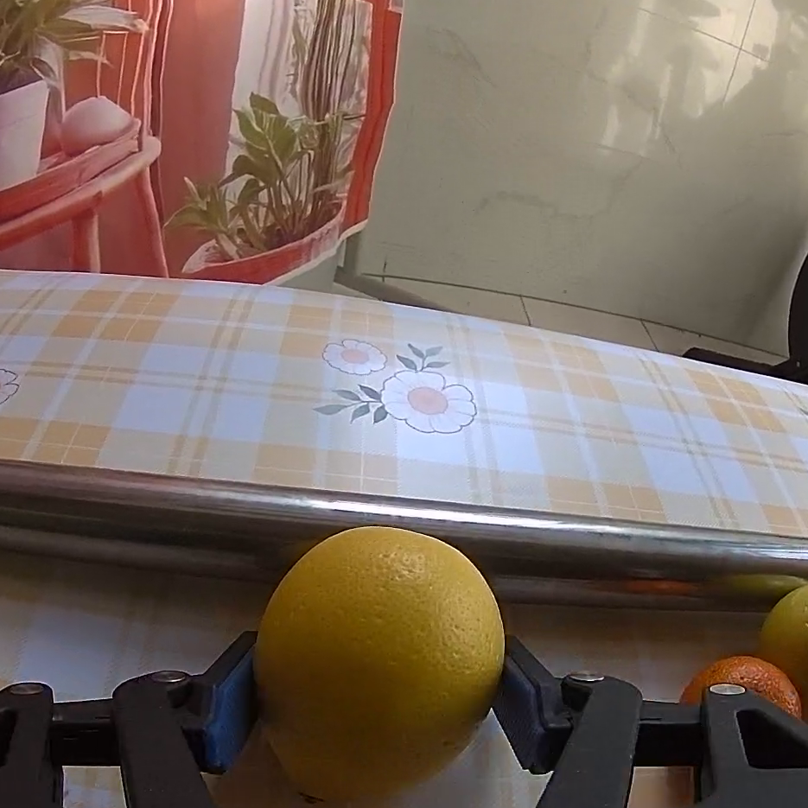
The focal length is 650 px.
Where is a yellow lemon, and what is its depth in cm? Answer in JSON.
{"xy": [378, 663], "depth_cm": 11.2}
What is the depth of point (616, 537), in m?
0.181
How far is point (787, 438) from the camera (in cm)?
28.8
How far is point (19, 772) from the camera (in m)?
0.069
